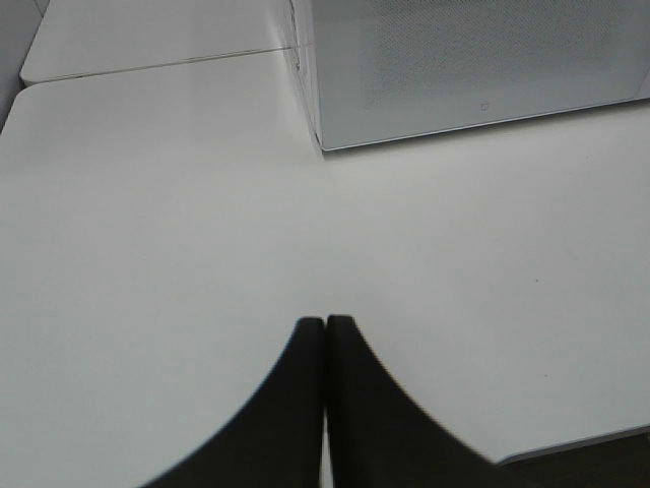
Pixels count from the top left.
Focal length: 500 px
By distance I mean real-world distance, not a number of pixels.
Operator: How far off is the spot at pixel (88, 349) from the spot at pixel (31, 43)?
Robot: around 56.1 centimeters
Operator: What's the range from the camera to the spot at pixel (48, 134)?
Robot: around 59.9 centimeters
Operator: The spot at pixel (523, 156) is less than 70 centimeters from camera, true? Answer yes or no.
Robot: yes
